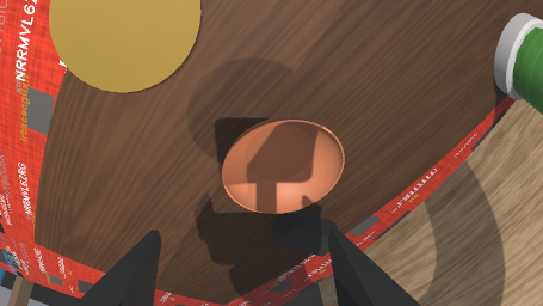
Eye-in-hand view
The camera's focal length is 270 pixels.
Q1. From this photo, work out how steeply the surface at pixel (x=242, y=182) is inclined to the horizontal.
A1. 45°.

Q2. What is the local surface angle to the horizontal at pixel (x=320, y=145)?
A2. 39°.

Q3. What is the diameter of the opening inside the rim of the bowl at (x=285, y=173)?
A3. 3in.

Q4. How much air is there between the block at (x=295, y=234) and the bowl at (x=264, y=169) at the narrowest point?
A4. 1in.

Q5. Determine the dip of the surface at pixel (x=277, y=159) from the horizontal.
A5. 0°.

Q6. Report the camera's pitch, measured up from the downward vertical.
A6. 39°.

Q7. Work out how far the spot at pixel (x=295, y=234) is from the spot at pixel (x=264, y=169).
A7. 3in.

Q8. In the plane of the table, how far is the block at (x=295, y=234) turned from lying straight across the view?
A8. 37°.

